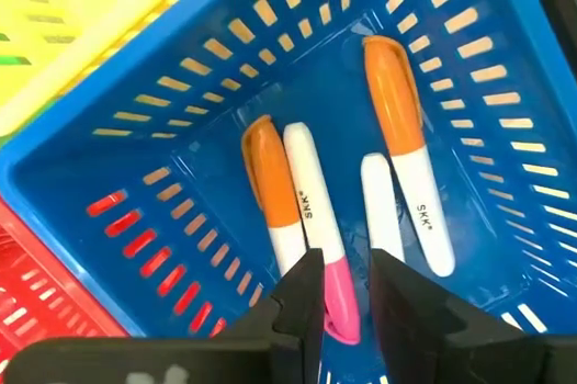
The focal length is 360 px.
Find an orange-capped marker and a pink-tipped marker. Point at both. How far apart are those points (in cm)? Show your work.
Orange-capped marker: at (262, 147), depth ≈ 12.0 cm
Pink-tipped marker: at (343, 327), depth ≈ 13.5 cm
Gap across the image ≈ 7.2 cm
Depth gap = 13.5 − 12.0 = 1.5 cm
Straight-line distance = √(gap across the image² + depth gap²) = √(7.2² + 1.5²) = 7.4 cm
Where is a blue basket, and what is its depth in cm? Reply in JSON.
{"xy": [133, 143], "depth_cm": 10.5}
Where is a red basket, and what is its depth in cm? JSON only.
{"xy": [26, 303], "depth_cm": 15.2}
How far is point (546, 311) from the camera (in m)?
0.130
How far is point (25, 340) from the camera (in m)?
0.158
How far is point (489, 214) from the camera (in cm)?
13.2
